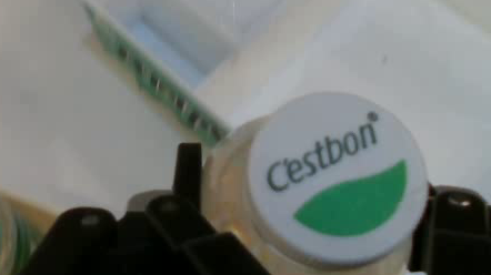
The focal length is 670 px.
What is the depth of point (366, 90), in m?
0.462
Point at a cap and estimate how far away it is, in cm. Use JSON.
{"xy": [338, 186], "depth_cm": 13.5}
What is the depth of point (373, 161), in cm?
13.8
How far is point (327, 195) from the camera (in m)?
0.134
